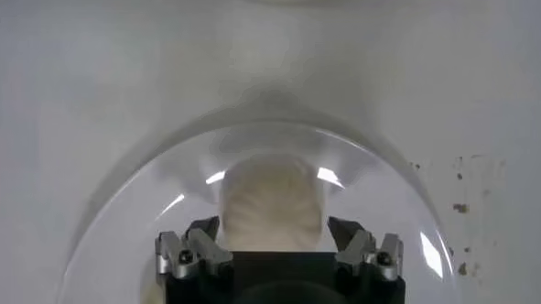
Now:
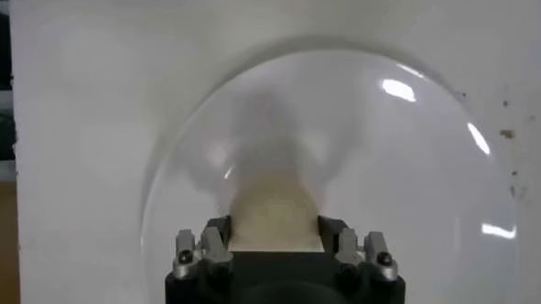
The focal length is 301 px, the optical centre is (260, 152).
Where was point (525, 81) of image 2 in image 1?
[480, 155]
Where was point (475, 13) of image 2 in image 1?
[431, 83]
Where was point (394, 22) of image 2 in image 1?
[347, 89]
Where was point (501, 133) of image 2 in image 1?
[454, 207]
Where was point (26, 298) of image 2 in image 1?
out of view
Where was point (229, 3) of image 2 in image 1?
[175, 63]
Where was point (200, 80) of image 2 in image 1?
[138, 142]
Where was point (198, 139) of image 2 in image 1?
[126, 211]
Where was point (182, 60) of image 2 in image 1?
[121, 121]
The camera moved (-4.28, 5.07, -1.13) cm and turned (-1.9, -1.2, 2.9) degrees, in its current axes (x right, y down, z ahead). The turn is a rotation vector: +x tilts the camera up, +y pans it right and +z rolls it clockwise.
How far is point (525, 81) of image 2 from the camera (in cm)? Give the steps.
In image 1: (480, 155)
Lens distortion: small
Without the rotation = (480, 155) rotated by (1.9, 1.2, -2.9) degrees = (490, 134)
Parallax in y = 134 − 81 = 53 px
Pixels from centre = 134 − 152 = -18 px
Depth = (focal length × move down − pixels from centre × move ahead) ÷ parallax = (301 × 5.07 − (-18) × (-1.13)) ÷ 53 = (1526.07 − 20.34) ÷ 53 = 1505.73 ÷ 53 = 28.4 cm
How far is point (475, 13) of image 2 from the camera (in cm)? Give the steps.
In image 1: (431, 83)
Lens distortion: small
Without the rotation = (431, 83) rotated by (1.9, 1.2, -2.9) degrees = (437, 63)
Parallax in y = 63 − 13 = 50 px
Pixels from centre = 63 − 152 = -89 px
Depth = (focal length × move down − pixels from centre × move ahead) ÷ parallax = (301 × 5.07 − (-89) × (-1.13)) ÷ 50 = (1526.07 − 100.57) ÷ 50 = 1425.5 ÷ 50 = 28.5 cm
